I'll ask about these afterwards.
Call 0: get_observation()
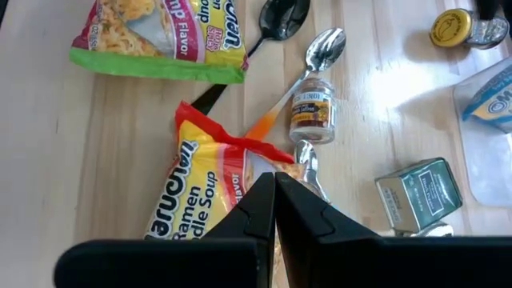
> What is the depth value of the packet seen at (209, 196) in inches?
Depth: 7.0 in.
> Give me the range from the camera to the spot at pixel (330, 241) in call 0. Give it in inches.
Estimated at 2.3 in.
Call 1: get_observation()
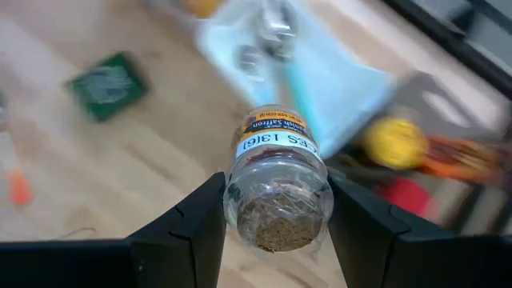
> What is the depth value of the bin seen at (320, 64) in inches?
Approximately 14.4 in.
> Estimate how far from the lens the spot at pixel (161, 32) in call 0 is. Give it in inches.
About 7.1 in from the camera.
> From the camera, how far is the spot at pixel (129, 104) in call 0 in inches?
It's about 8.1 in away.
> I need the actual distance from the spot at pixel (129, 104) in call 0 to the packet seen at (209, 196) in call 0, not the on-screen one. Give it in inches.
They're about 4.0 in apart.
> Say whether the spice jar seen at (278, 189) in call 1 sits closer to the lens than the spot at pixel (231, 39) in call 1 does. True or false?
True.
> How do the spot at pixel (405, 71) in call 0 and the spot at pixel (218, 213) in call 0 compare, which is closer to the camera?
The spot at pixel (218, 213) in call 0 is closer.
